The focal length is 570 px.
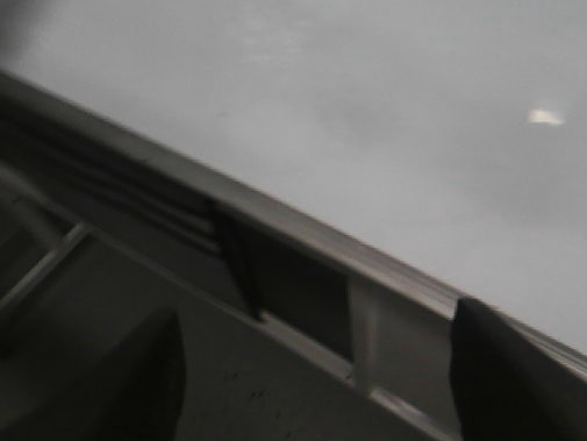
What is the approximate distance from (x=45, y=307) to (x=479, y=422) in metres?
1.343

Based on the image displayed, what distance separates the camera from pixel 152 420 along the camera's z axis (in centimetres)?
9.6

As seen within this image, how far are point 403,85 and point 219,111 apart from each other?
0.413 feet

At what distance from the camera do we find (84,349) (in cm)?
124.6

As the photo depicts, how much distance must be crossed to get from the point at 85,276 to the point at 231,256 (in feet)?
2.727

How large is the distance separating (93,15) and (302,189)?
19.6 cm

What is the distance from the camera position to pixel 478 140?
29.2 cm

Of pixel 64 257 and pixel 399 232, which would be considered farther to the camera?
pixel 64 257

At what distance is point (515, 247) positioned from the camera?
29.6 centimetres

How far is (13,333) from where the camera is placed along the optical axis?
1.282 m

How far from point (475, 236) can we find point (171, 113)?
8.50 inches

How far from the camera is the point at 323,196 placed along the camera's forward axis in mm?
346

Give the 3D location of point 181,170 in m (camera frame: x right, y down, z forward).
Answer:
(-0.076, -0.034, 0.392)

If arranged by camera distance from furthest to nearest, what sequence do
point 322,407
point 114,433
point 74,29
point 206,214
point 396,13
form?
point 322,407 → point 206,214 → point 74,29 → point 396,13 → point 114,433

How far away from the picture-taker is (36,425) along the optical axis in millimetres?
76

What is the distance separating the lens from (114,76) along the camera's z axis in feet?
1.328

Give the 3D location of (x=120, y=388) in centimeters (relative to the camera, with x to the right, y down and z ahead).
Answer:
(-2.5, 2.4, 8.4)

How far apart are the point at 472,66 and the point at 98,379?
0.827ft

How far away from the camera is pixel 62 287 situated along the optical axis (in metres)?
1.325

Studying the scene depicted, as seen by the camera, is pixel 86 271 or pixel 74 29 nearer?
pixel 74 29

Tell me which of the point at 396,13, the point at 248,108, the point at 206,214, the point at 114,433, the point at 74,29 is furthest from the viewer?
the point at 206,214

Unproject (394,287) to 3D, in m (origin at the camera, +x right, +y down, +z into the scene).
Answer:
(0.059, 0.039, 0.333)

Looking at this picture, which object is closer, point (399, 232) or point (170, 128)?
point (399, 232)
